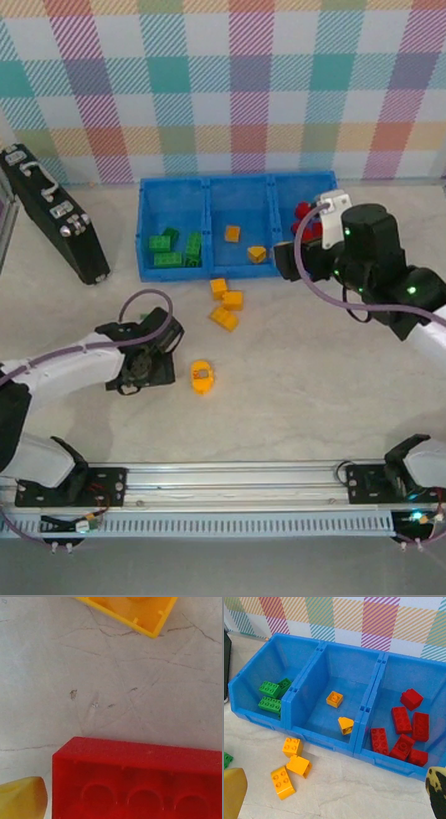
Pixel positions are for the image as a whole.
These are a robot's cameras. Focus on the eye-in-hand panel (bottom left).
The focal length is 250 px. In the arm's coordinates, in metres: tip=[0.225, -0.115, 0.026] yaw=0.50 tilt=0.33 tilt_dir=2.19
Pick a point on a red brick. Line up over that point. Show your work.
Red brick: at (147, 762)
Spot straight below the gripper: (147, 789)
Error right in the picture ~ 0.000 m
Error up in the picture ~ 0.015 m
Picture right, in the arm's axes = (cos(yaw), sin(yaw)) = (cos(0.50), sin(0.50)) = (0.878, 0.479)
Picture up, in the arm's axes = (-sin(yaw), cos(yaw)) = (-0.479, 0.878)
Move = error right * picture right + error up * picture up = 0.000 * (0.878, 0.479) + 0.015 * (-0.479, 0.878) = (-0.007, 0.013) m
Goal = tip + move = (0.225, -0.115) + (-0.007, 0.013) = (0.218, -0.102) m
Distance to move = sqrt((-0.007)**2 + 0.013**2) = 0.015 m
Lined up to begin with (within 0.02 m)? 0.015 < 0.02, so yes
